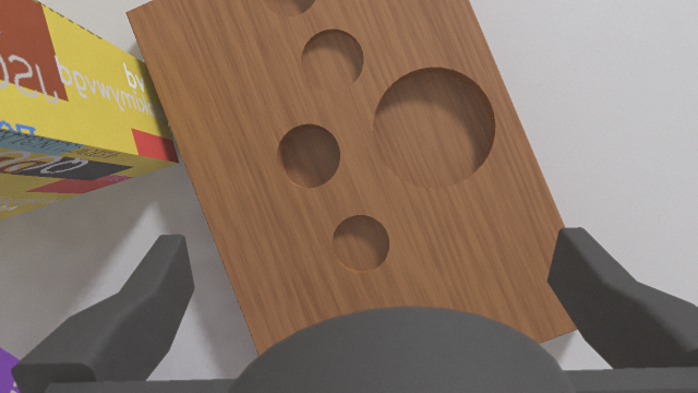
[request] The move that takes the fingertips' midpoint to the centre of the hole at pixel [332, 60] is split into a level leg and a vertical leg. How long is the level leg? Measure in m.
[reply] 0.07 meters
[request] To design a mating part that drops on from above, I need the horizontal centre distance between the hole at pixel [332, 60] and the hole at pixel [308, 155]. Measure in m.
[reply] 0.04 meters
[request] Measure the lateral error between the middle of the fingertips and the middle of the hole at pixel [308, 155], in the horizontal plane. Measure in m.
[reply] 0.04 meters
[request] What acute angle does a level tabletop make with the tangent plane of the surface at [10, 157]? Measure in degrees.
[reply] 90°
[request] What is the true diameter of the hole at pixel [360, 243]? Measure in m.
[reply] 0.02 meters
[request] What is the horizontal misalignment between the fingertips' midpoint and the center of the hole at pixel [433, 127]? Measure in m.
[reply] 0.05 meters
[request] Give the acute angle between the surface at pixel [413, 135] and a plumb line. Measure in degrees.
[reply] 90°
